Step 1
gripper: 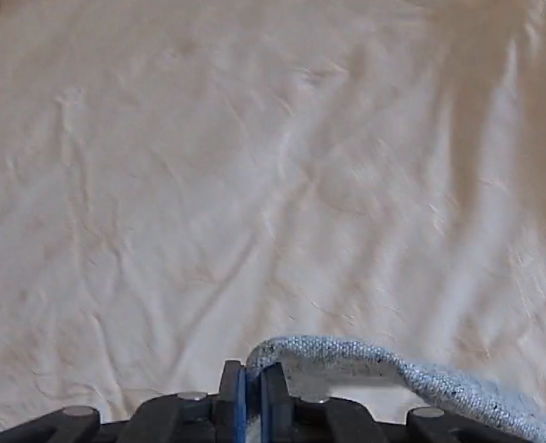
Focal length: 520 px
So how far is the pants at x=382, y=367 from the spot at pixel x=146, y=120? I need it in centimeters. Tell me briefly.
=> 64.3 cm
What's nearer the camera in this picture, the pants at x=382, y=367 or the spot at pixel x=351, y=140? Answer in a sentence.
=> It's the pants at x=382, y=367.
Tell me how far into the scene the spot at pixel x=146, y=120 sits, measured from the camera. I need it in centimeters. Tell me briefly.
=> Around 73.9 cm.
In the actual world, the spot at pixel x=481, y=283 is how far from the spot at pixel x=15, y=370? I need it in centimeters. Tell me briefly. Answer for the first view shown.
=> Approximately 43.7 cm.
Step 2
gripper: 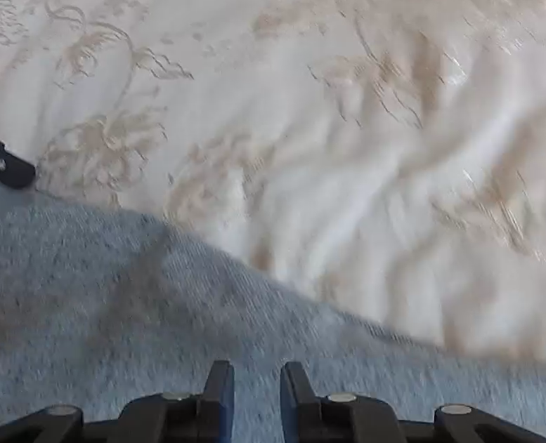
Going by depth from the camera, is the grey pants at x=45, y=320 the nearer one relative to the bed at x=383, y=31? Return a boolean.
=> True
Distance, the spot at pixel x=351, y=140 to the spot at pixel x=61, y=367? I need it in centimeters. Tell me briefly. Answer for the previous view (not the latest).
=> Around 37.4 cm.
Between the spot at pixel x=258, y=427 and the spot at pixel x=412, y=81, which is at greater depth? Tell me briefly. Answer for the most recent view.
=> Looks like the spot at pixel x=412, y=81.
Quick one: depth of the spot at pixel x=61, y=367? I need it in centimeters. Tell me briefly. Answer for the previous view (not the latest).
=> Looks like 45.1 cm.
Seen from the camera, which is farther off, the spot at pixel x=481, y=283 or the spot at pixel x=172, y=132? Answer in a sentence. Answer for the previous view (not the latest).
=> It's the spot at pixel x=172, y=132.
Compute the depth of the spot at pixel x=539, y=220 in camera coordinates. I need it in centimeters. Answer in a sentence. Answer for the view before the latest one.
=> It's roughly 40.9 cm from the lens.
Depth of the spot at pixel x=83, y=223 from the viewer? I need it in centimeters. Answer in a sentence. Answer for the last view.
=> The depth is 23.7 cm.
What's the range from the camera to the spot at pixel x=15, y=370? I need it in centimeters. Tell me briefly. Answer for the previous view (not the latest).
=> 46.6 cm.
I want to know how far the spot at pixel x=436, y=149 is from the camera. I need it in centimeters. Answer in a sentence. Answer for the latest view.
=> The depth is 23.0 cm.
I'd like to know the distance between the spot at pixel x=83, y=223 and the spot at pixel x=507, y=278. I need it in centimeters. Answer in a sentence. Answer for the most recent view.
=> It comes to 18.8 cm.
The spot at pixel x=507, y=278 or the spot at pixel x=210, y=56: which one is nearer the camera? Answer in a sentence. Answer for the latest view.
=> The spot at pixel x=507, y=278 is in front.
